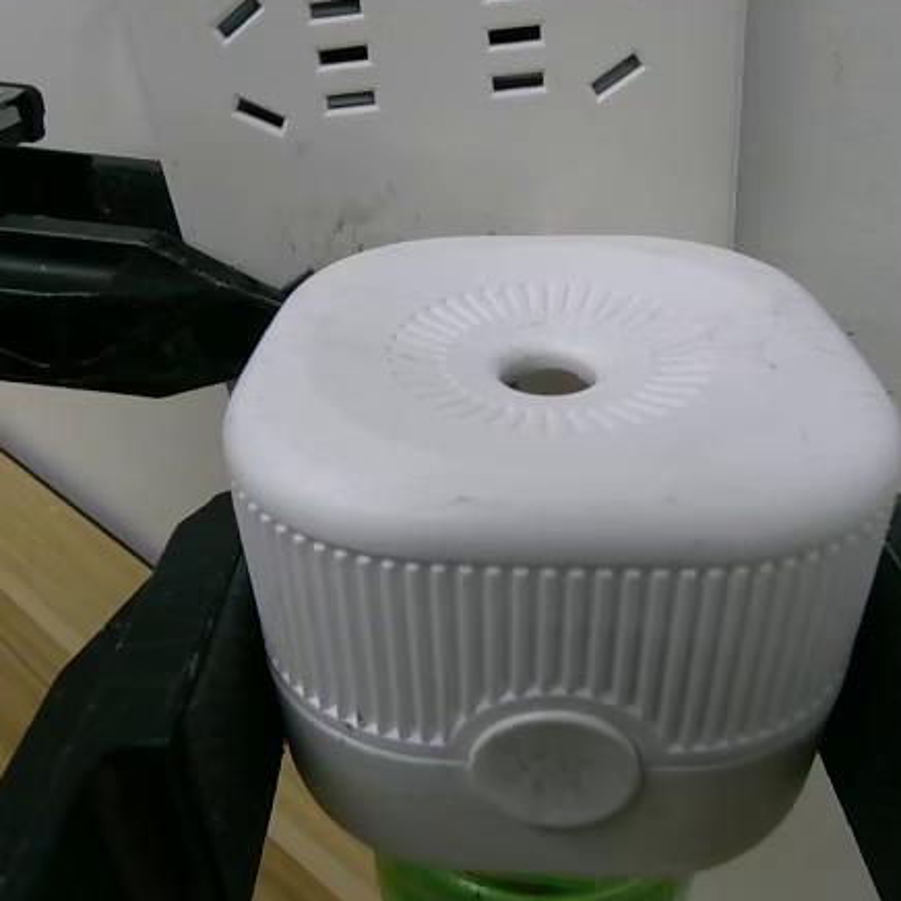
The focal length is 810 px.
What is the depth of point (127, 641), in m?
0.064
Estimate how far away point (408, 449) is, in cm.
6.1
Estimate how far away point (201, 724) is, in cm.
6.1
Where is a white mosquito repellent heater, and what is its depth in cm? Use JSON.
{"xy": [567, 484], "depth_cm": 5.9}
